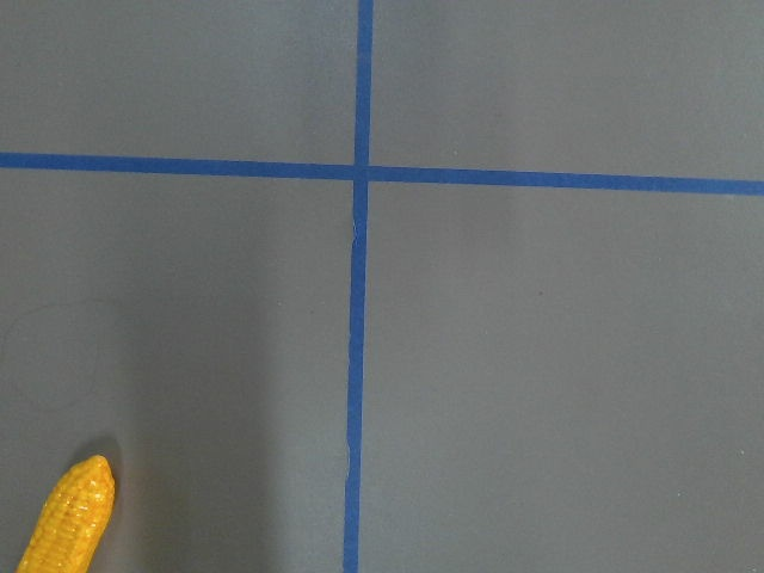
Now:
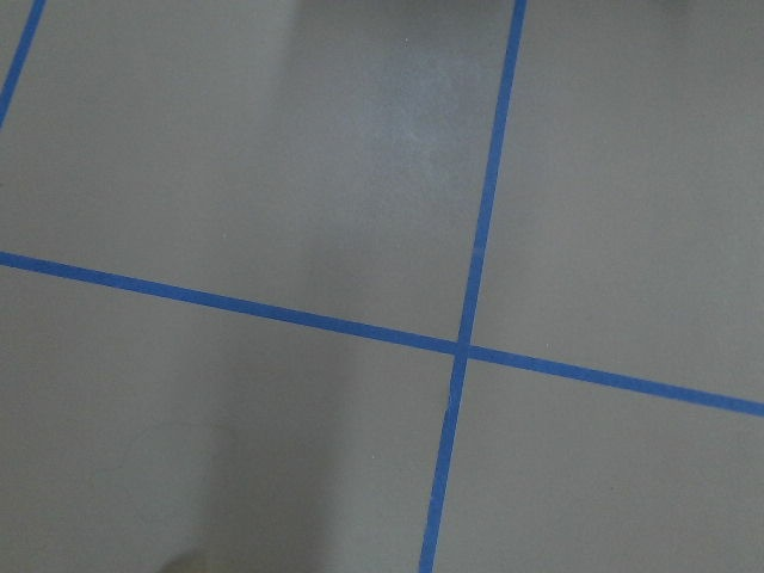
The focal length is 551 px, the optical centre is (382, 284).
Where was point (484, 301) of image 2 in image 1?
[377, 114]
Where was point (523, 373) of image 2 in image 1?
[432, 187]
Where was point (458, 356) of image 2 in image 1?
[358, 180]
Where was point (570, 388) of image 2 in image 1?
[485, 196]
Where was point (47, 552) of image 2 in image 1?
out of view
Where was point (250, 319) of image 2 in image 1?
[112, 176]
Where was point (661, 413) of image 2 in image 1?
[587, 207]
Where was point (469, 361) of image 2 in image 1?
[370, 184]
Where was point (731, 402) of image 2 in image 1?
[660, 184]
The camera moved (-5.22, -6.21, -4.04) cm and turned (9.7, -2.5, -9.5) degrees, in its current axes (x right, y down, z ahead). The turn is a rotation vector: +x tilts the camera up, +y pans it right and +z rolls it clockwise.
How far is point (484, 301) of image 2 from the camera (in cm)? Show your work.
Same point in image 1: (377, 114)
Lens distortion: small
Corrected for the turn = (377, 114) rotated by (-9.7, 2.5, 9.5) degrees = (420, 215)
Parallax in y = 215 - 301 = -86 px
Pixels from centre = 215 - 284 = -69 px
Depth = (focal length * move down - pixels from centre * move ahead) / parallax = (551 * (-6.21) - (-69) * (-4.04)) / (-86) = (-3421.71 - 278.76) / (-86) = -3700.47 / (-86) = 43.0 cm
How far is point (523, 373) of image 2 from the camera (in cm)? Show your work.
Same point in image 1: (432, 187)
Lens distortion: small
Corrected for the turn = (432, 187) rotated by (-9.7, 2.5, 9.5) degrees = (463, 292)
Parallax in y = 292 - 373 = -81 px
Pixels from centre = 292 - 284 = 8 px
Depth = (focal length * move down - pixels from centre * move ahead) / parallax = (551 * (-6.21) - 8 * (-4.04)) / (-81) = (-3421.71 - (-32.32)) / (-81) = -3389.39 / (-81) = 41.8 cm
